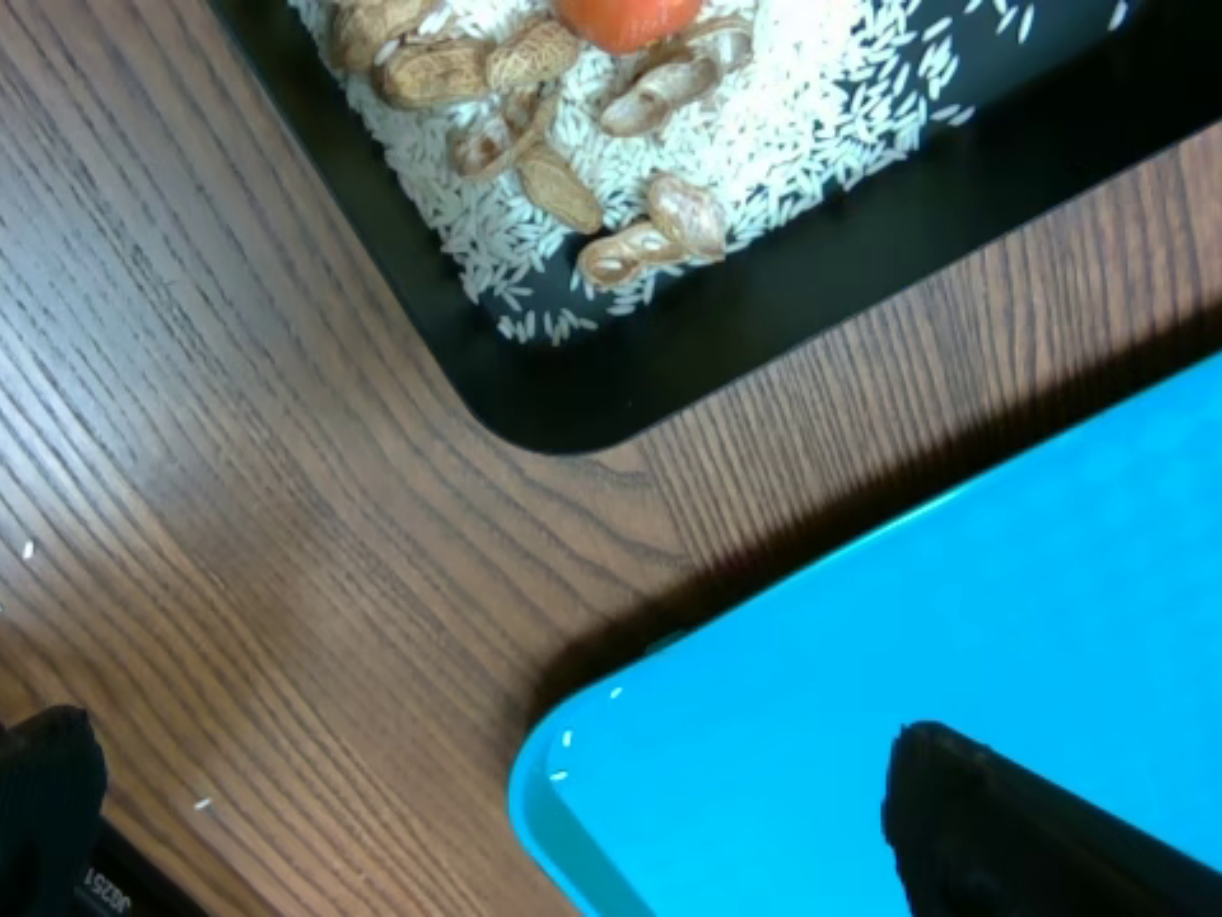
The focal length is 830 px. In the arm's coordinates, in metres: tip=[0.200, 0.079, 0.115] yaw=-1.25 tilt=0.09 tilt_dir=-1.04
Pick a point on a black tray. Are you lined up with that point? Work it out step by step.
Black tray: pixel (1095, 98)
Spot straight below the gripper: (450, 388)
Gap right in the picture ≈ 0.137 m
Gap up in the picture ≈ 0.068 m
Picture right, in the arm's axes = (cos(yaw), sin(yaw)) = (cos(-1.25), sin(-1.25)) = (0.315, -0.949)
Picture up, in the arm's axes = (-sin(yaw), cos(yaw)) = (0.949, 0.315)
Move = gap right × picture right + gap up × picture up = 0.137 × (0.315, -0.949) + 0.068 × (0.949, 0.315) = (0.108, -0.109) m
Target = tip + move = (0.200, 0.079) + (0.108, -0.109) = (0.308, -0.030) m
Length of the move = √(0.108² + (-0.109)²) = 0.153 m
Lined up (within 0.02 m)? 0.153 ≥ 0.02, so no
